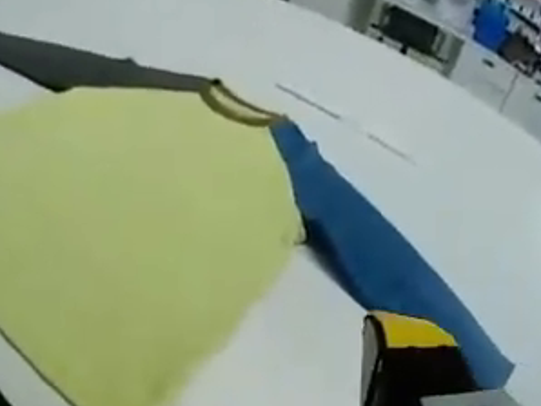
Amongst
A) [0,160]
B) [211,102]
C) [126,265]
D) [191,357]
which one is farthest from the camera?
[211,102]

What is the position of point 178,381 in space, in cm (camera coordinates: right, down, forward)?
(-5.5, 12.7, 24.6)

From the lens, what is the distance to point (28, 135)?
361 millimetres

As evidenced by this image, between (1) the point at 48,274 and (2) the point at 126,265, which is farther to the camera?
(2) the point at 126,265

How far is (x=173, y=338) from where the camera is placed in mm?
269

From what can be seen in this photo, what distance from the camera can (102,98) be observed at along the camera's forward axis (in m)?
0.451

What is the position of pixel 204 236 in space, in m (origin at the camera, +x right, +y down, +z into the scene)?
(-0.060, 0.031, 0.347)

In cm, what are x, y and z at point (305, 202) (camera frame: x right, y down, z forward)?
(3.9, 0.0, 42.5)

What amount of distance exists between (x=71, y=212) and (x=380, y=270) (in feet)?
1.011

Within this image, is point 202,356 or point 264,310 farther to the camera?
point 264,310

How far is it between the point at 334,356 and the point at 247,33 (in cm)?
70.3

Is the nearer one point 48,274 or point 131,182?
point 48,274

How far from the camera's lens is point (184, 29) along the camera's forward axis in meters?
0.711

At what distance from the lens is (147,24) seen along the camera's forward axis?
692 millimetres

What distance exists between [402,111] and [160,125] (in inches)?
19.42

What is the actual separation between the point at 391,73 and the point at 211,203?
27.22 inches

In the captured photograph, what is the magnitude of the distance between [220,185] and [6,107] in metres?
0.289

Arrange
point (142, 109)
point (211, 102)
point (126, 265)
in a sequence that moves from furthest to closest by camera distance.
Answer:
point (211, 102) > point (142, 109) > point (126, 265)

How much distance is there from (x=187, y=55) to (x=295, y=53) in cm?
25.6

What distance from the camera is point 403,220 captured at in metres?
0.468

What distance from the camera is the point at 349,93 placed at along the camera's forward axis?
0.699 metres

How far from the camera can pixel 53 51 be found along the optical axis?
1.686ft

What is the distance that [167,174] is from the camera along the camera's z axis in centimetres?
38.9
